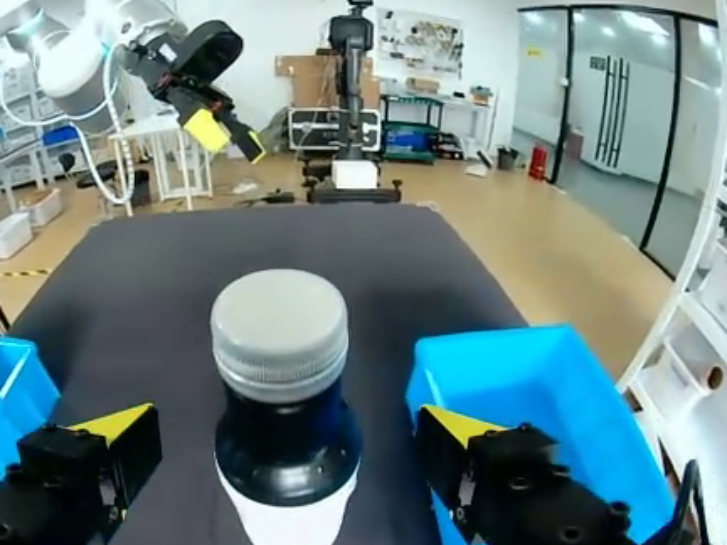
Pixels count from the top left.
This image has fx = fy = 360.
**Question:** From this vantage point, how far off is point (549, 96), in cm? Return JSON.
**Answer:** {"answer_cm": 349.2}

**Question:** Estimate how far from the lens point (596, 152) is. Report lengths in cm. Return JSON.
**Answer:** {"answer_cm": 303.4}

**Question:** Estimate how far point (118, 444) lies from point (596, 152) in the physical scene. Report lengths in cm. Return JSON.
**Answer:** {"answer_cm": 415.0}

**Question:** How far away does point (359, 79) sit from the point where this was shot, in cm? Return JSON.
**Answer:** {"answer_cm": 213.9}

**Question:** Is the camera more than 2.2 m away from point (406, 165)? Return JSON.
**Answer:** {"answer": true}

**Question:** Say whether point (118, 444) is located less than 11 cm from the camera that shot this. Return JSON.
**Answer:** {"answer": true}

